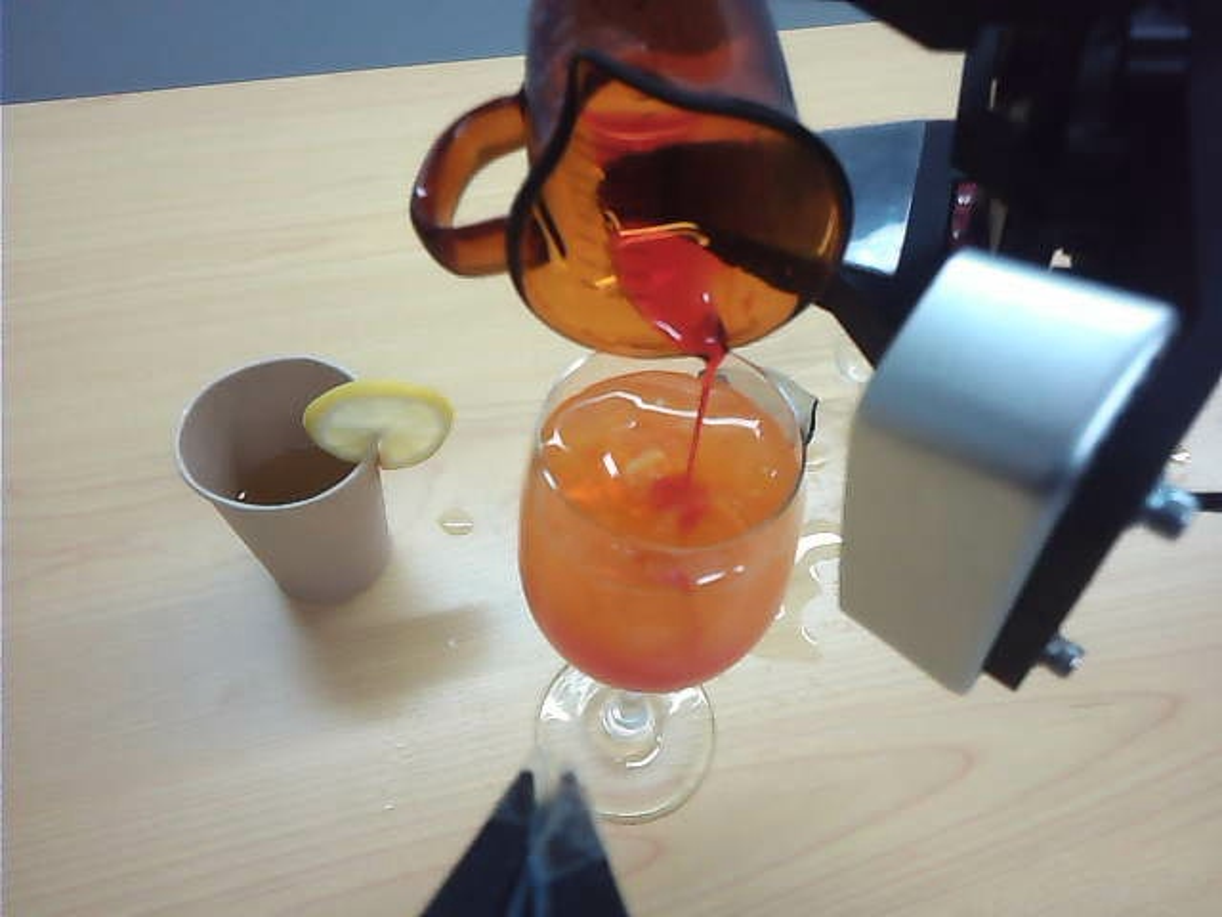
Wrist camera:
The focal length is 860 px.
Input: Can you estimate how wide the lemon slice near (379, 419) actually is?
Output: approx. 2.1 inches
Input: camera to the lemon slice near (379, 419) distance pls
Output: approx. 12.8 inches
